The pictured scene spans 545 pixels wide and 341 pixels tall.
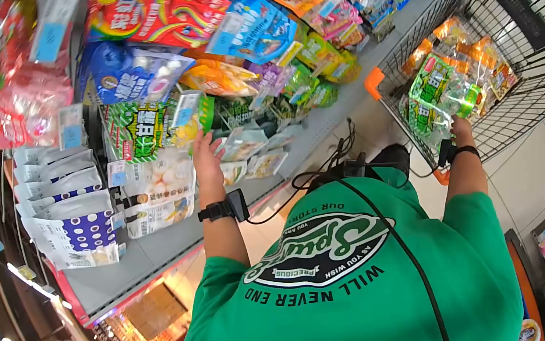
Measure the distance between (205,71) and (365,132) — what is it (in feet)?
3.351

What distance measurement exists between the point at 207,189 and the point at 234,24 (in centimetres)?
34.6

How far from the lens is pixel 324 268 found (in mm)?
264

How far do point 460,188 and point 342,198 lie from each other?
24.3 cm

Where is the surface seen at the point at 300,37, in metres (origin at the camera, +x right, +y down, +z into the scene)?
(0.085, -0.464, 0.686)

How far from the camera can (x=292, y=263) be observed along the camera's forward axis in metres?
0.293

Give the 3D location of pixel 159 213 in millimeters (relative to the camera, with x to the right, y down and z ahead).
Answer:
(-422, 160, 757)

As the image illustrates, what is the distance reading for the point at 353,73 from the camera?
1010mm

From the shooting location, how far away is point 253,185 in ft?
4.342

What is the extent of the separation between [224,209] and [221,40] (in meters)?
0.333

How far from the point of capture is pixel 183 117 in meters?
0.428

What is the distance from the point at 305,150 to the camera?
1390mm

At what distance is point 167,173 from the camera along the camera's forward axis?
0.659 metres

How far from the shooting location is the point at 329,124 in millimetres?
1276

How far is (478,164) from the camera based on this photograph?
332 mm

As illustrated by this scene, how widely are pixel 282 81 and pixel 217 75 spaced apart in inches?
13.43

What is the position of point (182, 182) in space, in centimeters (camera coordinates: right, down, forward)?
(-30.3, 3.9, 71.2)
